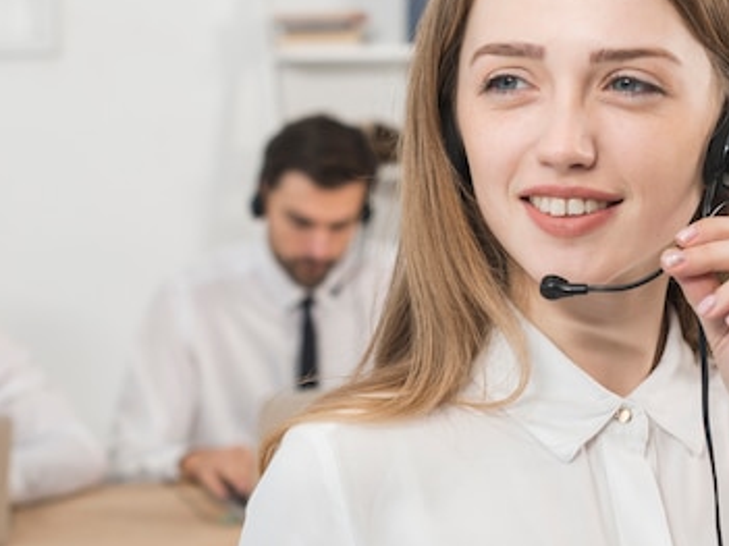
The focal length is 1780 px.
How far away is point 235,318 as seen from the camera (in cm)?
350

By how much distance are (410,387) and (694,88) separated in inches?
11.6

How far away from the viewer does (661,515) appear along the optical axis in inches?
51.4

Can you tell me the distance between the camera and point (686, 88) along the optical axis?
1256mm

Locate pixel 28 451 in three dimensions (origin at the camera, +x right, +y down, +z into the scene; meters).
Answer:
(-0.54, 0.29, 2.82)

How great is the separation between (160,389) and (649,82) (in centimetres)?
232

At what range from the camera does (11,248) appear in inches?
154

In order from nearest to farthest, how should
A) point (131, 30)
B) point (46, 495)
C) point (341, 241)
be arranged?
point (46, 495) → point (341, 241) → point (131, 30)

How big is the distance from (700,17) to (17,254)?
2858 millimetres

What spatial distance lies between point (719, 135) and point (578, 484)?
0.27m

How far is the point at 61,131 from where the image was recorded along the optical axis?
393cm

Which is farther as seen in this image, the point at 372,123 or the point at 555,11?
the point at 372,123

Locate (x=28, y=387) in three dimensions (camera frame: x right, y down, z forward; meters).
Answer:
(-0.62, 0.21, 3.23)

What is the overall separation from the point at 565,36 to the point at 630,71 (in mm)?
51

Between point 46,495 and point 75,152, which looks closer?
point 46,495

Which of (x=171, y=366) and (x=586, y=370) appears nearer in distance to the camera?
(x=586, y=370)

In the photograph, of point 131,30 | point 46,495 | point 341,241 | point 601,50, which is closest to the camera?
point 601,50

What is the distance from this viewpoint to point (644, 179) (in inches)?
48.8

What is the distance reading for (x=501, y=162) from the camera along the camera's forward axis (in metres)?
1.26

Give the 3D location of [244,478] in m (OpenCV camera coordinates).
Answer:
(-0.19, 0.32, 2.78)

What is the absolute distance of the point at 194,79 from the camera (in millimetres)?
4030

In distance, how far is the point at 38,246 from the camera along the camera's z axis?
394 cm

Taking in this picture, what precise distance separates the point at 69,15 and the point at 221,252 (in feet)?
2.41
